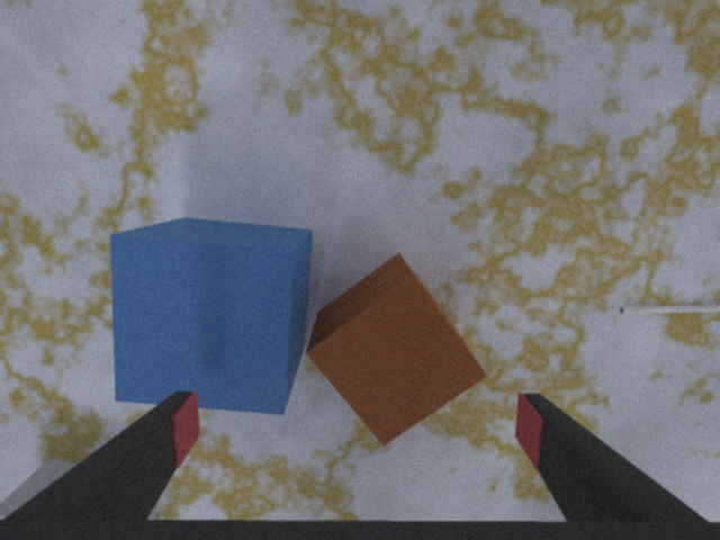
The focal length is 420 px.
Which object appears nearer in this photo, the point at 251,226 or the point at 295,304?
the point at 295,304

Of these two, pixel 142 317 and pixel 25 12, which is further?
pixel 25 12

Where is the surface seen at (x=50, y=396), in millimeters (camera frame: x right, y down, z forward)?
(-152, 62, 207)

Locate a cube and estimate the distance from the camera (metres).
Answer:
(392,351), 0.152 metres

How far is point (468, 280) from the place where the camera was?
0.643ft

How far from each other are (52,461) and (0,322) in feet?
0.24

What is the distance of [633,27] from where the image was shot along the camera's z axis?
174mm

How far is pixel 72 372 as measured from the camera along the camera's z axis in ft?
0.67

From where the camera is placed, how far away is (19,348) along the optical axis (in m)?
0.20

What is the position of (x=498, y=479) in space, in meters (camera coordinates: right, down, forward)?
(0.072, 0.109, 0.219)

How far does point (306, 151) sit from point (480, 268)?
95mm

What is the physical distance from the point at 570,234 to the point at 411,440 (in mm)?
126

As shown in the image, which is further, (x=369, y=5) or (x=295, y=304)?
(x=369, y=5)

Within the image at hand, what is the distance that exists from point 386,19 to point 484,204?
8.7 centimetres

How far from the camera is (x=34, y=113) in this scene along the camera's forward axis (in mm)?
179

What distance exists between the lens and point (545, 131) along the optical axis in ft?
0.60

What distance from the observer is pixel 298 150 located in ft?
0.60

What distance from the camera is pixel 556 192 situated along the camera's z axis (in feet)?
0.62
